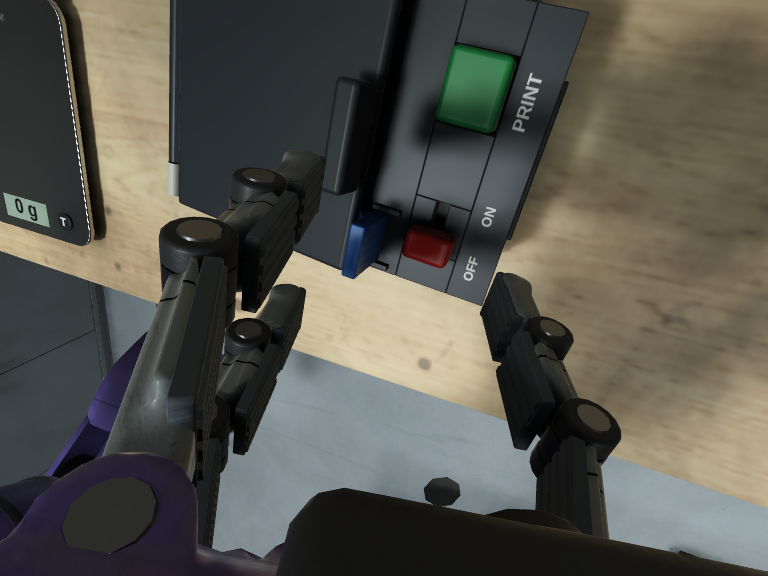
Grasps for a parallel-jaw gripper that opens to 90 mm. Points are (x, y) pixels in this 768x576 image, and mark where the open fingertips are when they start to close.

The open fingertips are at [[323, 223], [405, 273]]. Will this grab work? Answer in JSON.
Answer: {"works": true}

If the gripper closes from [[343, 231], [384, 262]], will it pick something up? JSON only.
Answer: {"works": true}

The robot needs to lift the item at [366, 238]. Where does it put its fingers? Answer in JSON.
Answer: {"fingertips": [[337, 236], [389, 256]]}

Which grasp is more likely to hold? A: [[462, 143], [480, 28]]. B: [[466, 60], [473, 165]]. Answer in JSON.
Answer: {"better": "A", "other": "finger_hits_object"}

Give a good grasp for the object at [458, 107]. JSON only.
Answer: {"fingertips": [[424, 77], [530, 103]]}

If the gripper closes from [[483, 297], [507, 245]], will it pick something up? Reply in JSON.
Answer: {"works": false, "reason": "misses"}

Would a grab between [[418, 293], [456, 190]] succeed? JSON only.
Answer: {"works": true}

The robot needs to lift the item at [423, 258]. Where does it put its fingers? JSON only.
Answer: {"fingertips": [[422, 275], [442, 208]]}

